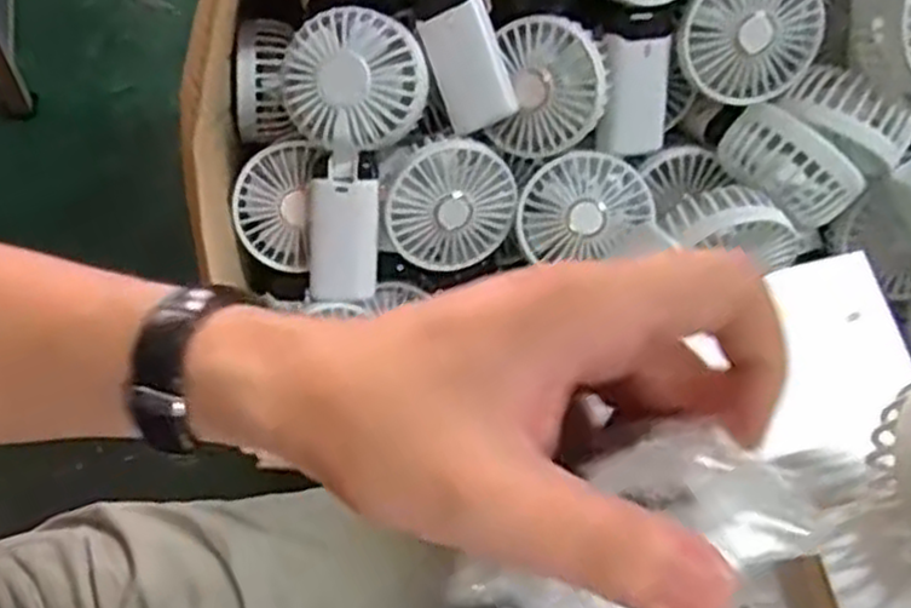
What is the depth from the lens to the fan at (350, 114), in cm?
58.3
